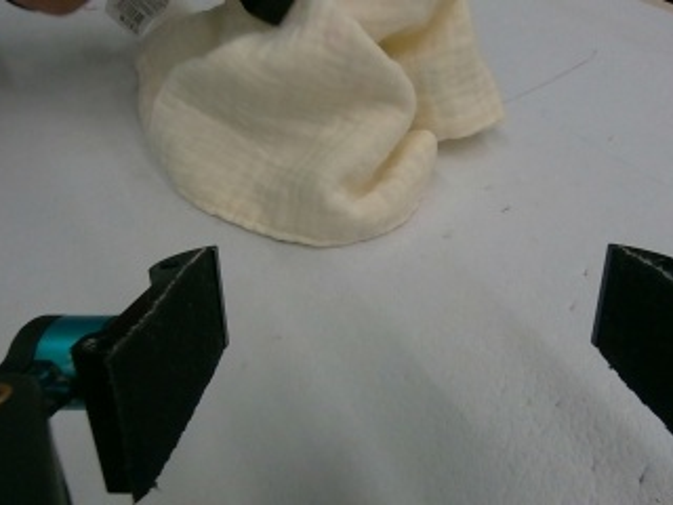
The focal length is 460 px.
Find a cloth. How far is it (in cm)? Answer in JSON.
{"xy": [282, 135], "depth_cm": 18.5}
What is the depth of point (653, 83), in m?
0.280
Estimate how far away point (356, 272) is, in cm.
17.4
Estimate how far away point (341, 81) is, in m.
0.173
